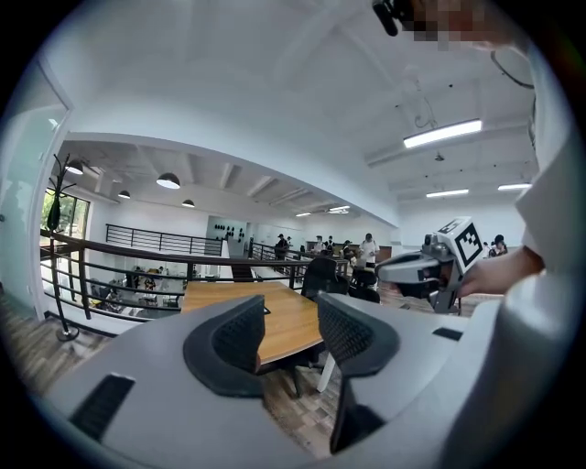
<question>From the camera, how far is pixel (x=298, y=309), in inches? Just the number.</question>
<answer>38.9</answer>
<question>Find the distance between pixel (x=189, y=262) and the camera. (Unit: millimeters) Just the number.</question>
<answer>1214</answer>
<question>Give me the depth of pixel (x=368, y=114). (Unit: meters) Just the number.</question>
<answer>2.018</answer>
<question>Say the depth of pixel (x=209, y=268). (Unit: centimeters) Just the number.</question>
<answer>644.0</answer>
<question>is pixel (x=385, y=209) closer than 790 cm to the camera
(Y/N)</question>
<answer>Y</answer>
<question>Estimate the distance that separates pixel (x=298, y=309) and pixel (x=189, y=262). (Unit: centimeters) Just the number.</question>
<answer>116.1</answer>
